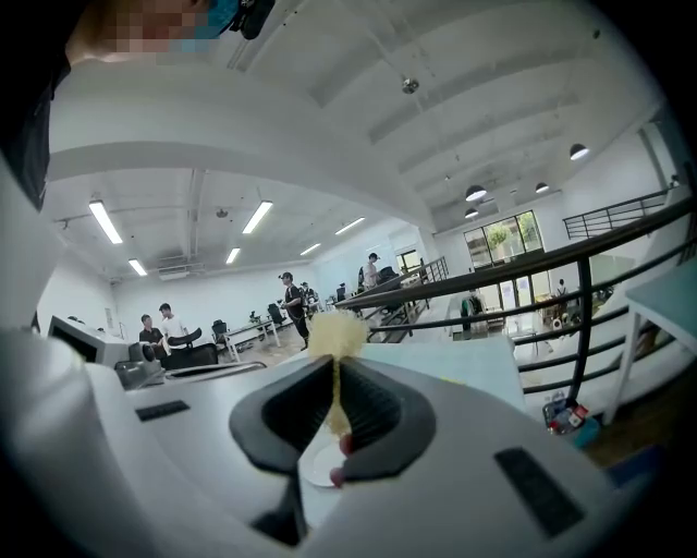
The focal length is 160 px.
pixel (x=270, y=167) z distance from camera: 1.10 m
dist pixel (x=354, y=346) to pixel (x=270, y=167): 1.45 m
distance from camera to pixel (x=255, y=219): 2.68 m
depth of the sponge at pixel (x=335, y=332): 0.12 m
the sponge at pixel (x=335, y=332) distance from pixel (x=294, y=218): 4.87 m
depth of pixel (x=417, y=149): 2.86 m
